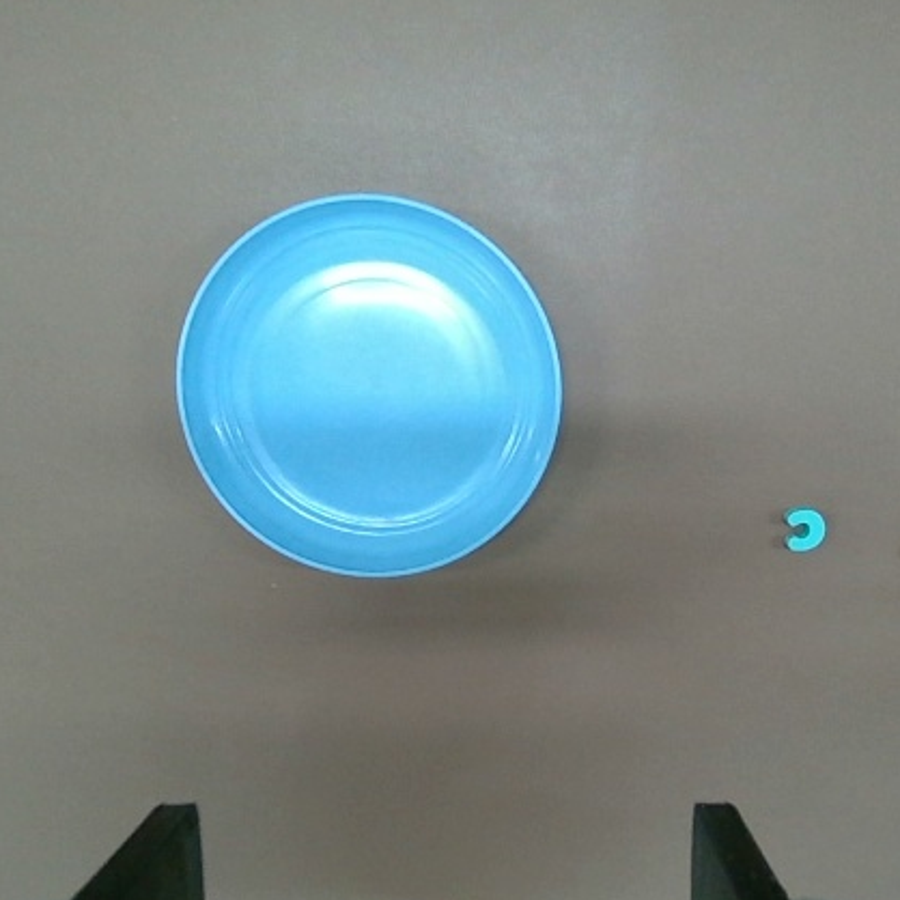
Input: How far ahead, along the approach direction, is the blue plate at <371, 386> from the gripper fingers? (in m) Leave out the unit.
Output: 0.30
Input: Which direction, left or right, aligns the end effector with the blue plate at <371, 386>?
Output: left
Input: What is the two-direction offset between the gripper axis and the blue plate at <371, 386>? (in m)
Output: left 0.06, up 0.10
